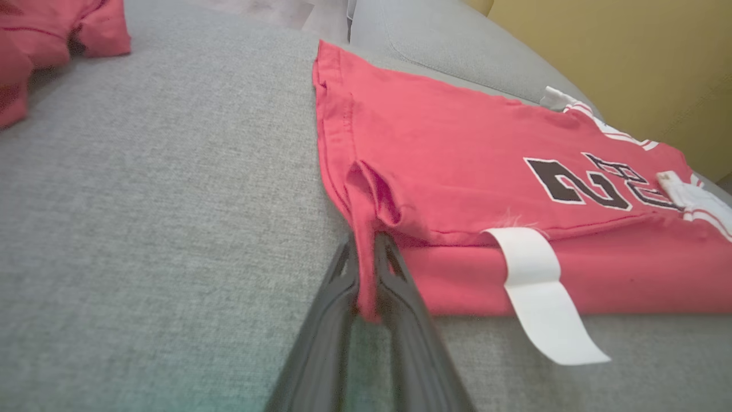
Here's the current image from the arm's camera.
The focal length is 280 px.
- Could you estimate how far the red cloth at pixel (457, 154) is from the camera? (in centimetres) Digits only.
= 18.1
- What depth would a depth sensor at the camera report for the surface at (189, 265)? (in centimetres) Digits only.
= 9.5
- Between the surface at (660, 198) and the surface at (672, 105), which is further from where the shot was taken?
= surface at (672, 105)
- Say whether the surface at (456, 259) is located less than 7.5 centimeters from the camera that shot this. Return a boolean.
= False
- For the surface at (130, 162) and the surface at (311, 350), how much farther from the camera is the first? (in centimetres) Digits only.
= 5.2
- Looking at this photo, what's the depth of the surface at (64, 359)? (in centimetres) Digits only.
= 7.2
- If you stretched a string from the red cloth at pixel (457, 154) straight to the surface at (456, 259), how long would it be? (in centimetres) Digits only.
= 9.1
